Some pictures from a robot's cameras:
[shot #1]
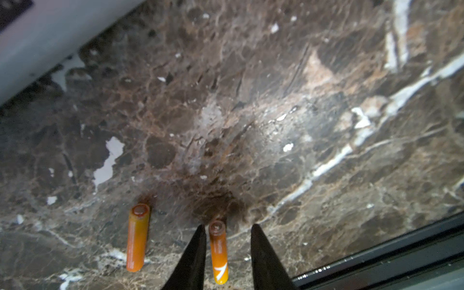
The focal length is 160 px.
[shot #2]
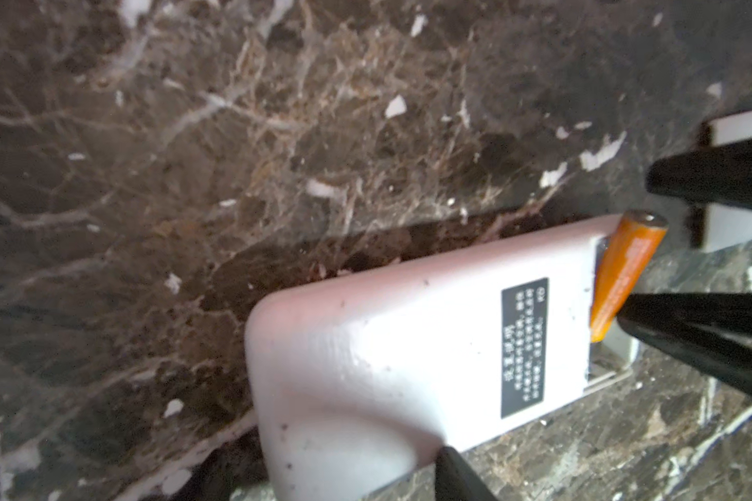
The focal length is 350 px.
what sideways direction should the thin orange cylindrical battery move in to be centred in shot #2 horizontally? Left.
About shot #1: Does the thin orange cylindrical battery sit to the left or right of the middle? Left.
